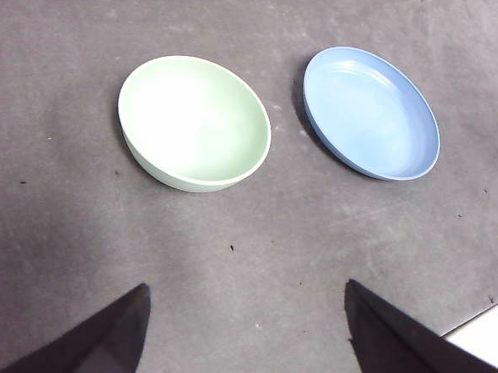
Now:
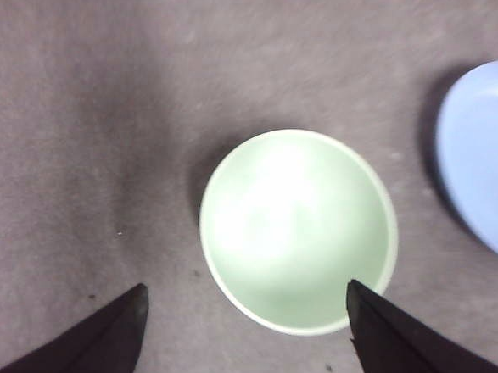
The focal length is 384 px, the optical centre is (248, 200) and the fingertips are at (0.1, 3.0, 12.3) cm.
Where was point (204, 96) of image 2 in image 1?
[122, 52]
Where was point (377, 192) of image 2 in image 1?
[259, 105]
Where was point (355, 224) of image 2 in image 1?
[245, 134]
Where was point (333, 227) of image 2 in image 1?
[230, 141]
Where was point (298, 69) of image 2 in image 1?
[198, 44]
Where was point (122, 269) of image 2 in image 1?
[51, 164]
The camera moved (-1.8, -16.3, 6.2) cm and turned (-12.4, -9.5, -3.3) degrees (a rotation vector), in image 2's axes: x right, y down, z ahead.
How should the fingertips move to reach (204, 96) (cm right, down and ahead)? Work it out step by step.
Match in image 1: (122, 52)
Lens distortion: small
With the camera's turn undone = (122, 52) rotated by (12.4, 9.5, 3.3) degrees = (191, -51)
Shift in y = -51 - 96 = -147 px
Pixels from centre = -51 - 200 = -251 px
Depth = (focal length * move down - pixels from centre * move ahead) / shift = (384 * (-16.3) - (-251) * 6.2) / (-147) = (-6259.2 - (-1556.2)) / (-147) = -4703 / (-147) = 32.0 cm
Right of the camera = (x - centre x) * depth / focal length = (204 - 248) * 32.0 / 384 = -3.7 cm
Down from the camera = (y - centre y) * depth / focal length = (96 - 200) * 32.0 / 384 = -8.7 cm
From the fingertips = (right, down, depth) - fingertips = (-3.7, -8.7, 32.0) - (0.1, 3.0, 12.3) = (-3.8, -11.7, 19.7) cm
Between the fingers? no
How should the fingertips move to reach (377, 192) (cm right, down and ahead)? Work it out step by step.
Match in image 1: (259, 105)
Lens distortion: small
With the camera's turn undone = (259, 105) rotated by (12.4, 9.5, 3.3) degrees = (336, 10)
Shift in y = 10 - 192 = -182 px
Pixels from centre = 10 - 200 = -190 px
Depth = (focal length * move down - pixels from centre * move ahead) / shift = (384 * (-16.3) - (-190) * 6.2) / (-182) = (-6259.2 - (-1178)) / (-182) = -5081.2 / (-182) = 27.9 cm
Right of the camera = (x - centre x) * depth / focal length = (377 - 248) * 27.9 / 384 = 9.4 cm
Down from the camera = (y - centre y) * depth / focal length = (192 - 200) * 27.9 / 384 = -0.6 cm
From the fingertips = (right, down, depth) - fingertips = (9.4, -0.6, 27.9) - (0.1, 3.0, 12.3) = (9.3, -3.6, 15.6) cm
Between the fingers? no
